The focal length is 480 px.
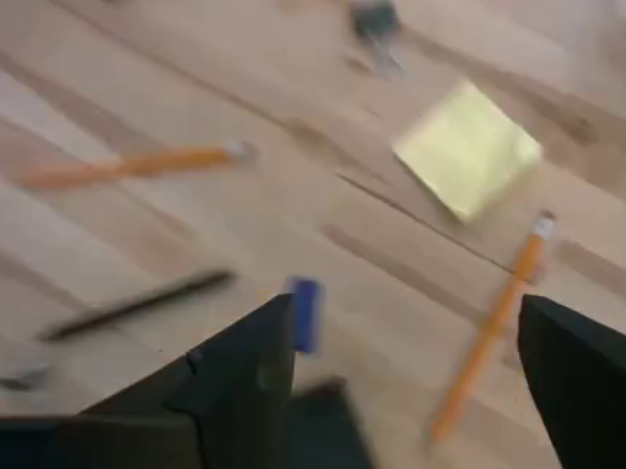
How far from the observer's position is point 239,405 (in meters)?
0.072

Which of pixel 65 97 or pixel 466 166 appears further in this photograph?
pixel 65 97

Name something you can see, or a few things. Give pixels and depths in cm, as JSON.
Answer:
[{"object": "pencil", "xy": [483, 348], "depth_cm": 31.6}]

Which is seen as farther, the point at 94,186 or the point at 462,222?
the point at 94,186

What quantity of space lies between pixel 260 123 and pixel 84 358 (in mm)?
213

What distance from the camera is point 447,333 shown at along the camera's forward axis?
1.063 ft

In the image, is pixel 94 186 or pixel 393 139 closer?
pixel 393 139

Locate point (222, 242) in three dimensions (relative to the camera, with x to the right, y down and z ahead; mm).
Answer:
(-65, 6, 362)

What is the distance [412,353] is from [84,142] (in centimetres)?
29.6

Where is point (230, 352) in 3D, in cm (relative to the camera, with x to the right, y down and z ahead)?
(-1.3, 1.9, 7.8)

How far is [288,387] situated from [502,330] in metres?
0.260

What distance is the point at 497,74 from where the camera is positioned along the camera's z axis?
35.1cm

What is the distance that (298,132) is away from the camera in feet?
1.206

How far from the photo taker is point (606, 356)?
7.0cm

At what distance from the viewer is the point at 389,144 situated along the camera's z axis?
35.5 cm

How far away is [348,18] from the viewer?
37.8cm

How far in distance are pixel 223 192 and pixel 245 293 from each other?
78 mm

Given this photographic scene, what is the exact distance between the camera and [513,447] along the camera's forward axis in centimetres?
30.4
